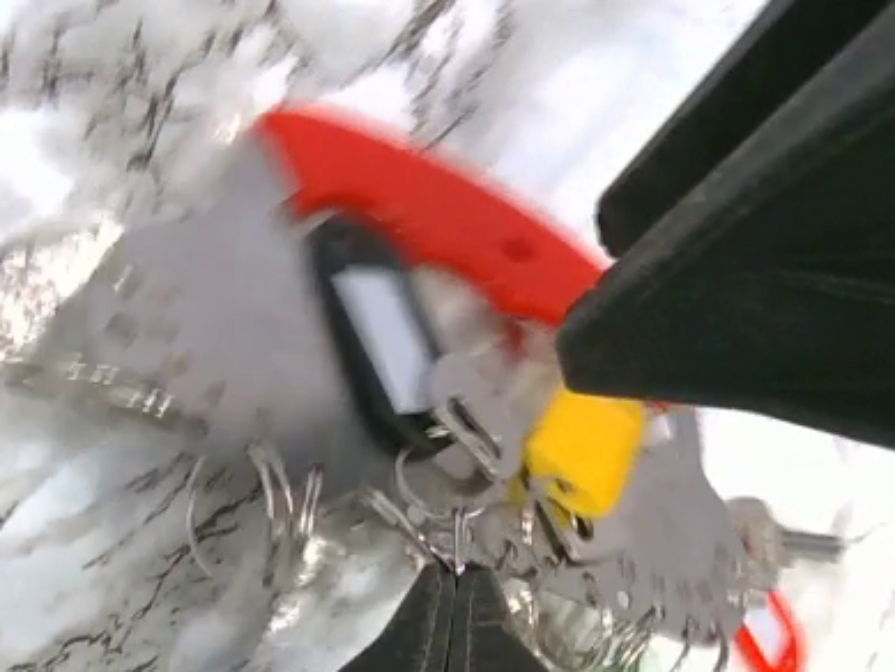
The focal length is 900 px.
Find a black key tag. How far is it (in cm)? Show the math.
Position in the image: (383, 334)
Edges: (339, 215), (425, 453)
Span in the image = sqrt((425 - 339)^2 + (453 - 215)^2) = 253 px
Real span ≈ 5.0 cm
Depth = focal length * real span / span in the image = 900 * 5.0 / 253 = 17.8 cm
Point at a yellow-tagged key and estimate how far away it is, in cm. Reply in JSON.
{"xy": [580, 449], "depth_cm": 17.9}
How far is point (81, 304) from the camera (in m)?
0.154
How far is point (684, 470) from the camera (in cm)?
21.3
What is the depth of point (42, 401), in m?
0.154
